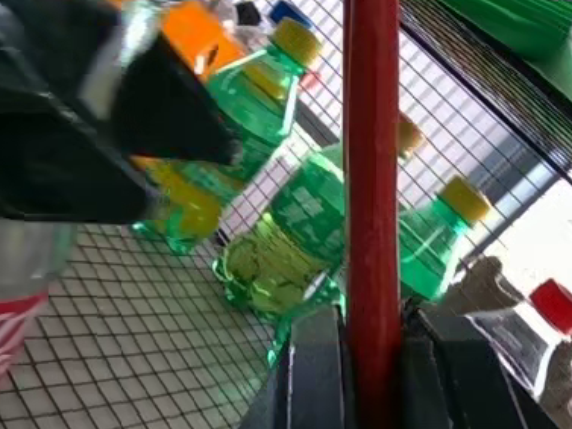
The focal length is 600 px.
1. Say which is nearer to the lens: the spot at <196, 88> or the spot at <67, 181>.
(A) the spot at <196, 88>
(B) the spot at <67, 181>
B
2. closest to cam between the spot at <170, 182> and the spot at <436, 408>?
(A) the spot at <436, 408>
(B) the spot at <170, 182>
A
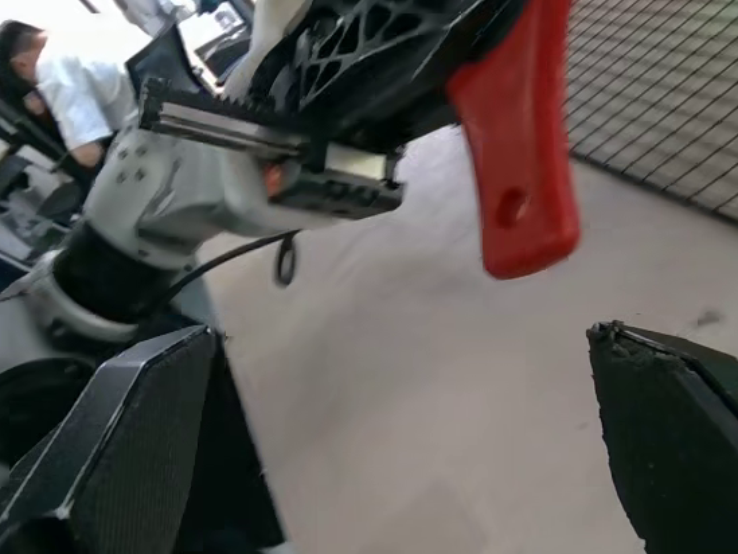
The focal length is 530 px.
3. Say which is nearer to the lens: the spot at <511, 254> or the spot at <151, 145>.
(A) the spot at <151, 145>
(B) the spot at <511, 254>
B
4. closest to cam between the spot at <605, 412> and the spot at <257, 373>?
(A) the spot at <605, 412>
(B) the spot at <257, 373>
A
